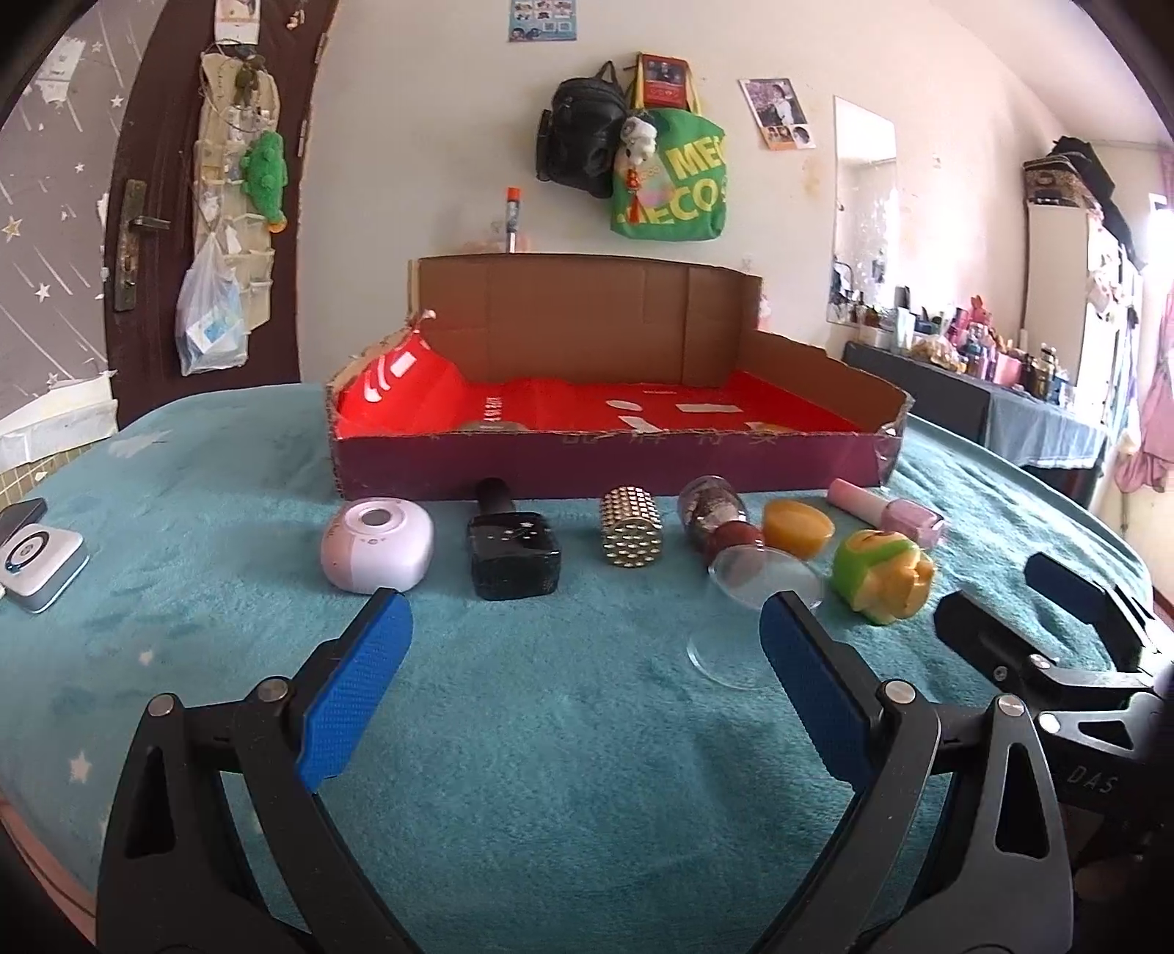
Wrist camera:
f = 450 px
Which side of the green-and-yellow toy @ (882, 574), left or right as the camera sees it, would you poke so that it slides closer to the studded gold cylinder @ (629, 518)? right
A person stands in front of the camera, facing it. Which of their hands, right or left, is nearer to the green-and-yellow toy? left
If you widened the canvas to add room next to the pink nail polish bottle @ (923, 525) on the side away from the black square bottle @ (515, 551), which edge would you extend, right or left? right
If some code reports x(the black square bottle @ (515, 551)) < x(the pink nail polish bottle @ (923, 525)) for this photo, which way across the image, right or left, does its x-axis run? right
